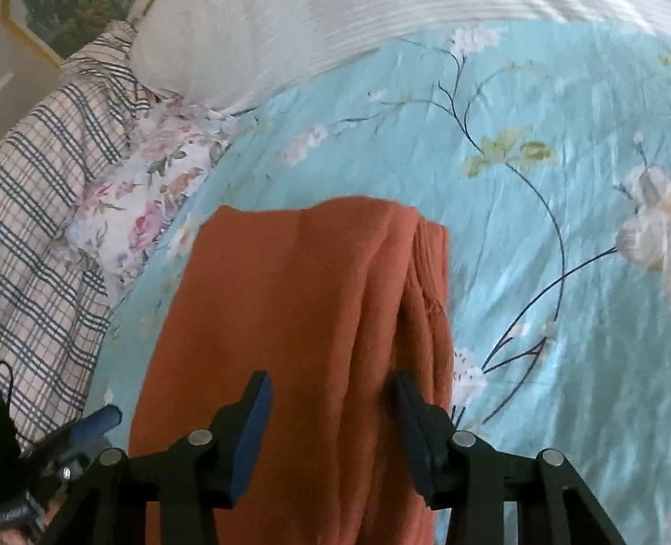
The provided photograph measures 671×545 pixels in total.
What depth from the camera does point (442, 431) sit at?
0.257 feet

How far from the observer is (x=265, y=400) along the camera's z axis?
101 millimetres

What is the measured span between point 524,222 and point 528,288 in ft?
0.149

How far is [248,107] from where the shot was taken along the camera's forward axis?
532 millimetres

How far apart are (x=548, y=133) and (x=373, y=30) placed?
0.281m

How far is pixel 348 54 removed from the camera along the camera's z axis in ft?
1.220

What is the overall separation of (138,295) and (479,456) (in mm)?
546

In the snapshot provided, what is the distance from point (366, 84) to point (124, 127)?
586 millimetres

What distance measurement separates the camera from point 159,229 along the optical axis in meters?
0.530

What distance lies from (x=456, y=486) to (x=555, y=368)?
9.7 centimetres

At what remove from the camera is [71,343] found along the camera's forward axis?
17.11 inches

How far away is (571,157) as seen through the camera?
15.9 cm

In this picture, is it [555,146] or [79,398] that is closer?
[555,146]

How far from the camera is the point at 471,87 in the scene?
23.1 cm

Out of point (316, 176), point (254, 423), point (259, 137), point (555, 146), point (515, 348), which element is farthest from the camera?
point (259, 137)

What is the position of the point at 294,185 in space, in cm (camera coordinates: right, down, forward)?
(-4.2, -9.2, 32.0)

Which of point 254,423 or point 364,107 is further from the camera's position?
point 364,107

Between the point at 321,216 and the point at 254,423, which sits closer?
the point at 254,423

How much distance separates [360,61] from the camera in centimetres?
35.4

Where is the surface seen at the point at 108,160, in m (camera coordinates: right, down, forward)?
(-0.508, -0.267, 0.543)

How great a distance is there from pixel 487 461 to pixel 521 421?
7.6cm

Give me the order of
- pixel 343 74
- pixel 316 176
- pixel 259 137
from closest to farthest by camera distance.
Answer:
pixel 316 176 → pixel 343 74 → pixel 259 137

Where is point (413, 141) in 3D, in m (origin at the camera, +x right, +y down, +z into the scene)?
(0.066, -0.113, 0.246)
